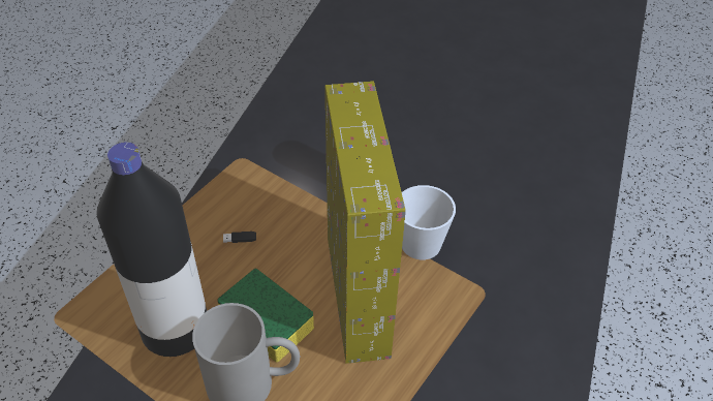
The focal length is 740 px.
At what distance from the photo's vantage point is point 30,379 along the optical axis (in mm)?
1882

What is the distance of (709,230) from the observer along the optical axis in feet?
7.416

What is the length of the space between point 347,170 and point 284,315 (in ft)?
0.836

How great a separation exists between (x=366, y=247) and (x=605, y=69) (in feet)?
2.519

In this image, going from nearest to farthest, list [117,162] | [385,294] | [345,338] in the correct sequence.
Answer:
1. [117,162]
2. [385,294]
3. [345,338]

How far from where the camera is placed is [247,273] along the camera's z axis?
3.307ft

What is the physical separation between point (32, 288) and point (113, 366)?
1318 mm

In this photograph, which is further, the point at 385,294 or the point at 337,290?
the point at 337,290

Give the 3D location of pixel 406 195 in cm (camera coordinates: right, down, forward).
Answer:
(6.8, -0.6, 101.3)

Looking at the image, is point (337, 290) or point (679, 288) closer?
point (337, 290)

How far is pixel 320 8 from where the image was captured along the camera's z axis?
144.3 cm

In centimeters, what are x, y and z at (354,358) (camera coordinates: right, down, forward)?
(-0.2, 19.3, 91.0)

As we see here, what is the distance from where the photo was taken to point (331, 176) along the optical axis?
0.874 m

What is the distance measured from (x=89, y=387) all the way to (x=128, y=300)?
0.130 meters

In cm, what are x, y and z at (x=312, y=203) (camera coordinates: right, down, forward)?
(-6.5, 0.4, 109.7)

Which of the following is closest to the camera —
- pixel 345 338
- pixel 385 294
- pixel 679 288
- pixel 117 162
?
pixel 117 162

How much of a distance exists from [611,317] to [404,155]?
1141 millimetres

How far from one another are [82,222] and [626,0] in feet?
5.373

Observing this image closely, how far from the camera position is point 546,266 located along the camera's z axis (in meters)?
1.026

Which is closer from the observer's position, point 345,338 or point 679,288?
point 345,338

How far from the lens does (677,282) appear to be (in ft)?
6.983

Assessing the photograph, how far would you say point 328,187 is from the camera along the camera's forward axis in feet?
3.099

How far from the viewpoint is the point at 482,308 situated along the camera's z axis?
3.206 ft
